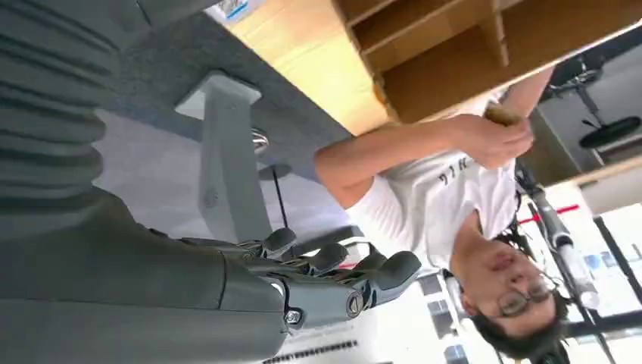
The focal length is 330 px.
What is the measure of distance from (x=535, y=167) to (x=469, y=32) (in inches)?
94.71

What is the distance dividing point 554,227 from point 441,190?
3.979 ft

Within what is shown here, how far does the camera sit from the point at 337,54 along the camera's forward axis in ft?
1.316

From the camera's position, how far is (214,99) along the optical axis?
1456mm

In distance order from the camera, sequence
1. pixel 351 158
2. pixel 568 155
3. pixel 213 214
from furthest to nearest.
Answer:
pixel 568 155 → pixel 213 214 → pixel 351 158

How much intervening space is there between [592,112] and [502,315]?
2280 mm

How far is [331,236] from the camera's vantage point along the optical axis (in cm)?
537.0

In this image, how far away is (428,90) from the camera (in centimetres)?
30.0

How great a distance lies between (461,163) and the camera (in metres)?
0.848

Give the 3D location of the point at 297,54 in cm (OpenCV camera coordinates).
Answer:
(-2.9, -15.1, 38.3)

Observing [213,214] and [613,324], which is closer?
[213,214]

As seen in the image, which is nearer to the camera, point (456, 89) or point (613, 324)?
point (456, 89)

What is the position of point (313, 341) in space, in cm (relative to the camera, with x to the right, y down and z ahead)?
(-13.0, 239.4, 496.6)

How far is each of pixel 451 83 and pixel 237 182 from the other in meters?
1.180

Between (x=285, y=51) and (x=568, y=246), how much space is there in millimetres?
1786

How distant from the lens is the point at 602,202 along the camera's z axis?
7.246 ft

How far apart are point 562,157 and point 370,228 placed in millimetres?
2162

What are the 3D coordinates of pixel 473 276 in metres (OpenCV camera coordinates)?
(0.337, 0.204, 0.723)

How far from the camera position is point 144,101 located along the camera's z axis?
4.866ft

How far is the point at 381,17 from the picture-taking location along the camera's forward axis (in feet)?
0.829

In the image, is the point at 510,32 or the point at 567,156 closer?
the point at 510,32

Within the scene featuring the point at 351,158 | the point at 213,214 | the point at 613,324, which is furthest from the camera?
the point at 613,324

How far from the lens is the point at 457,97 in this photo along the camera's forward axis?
28.8 centimetres
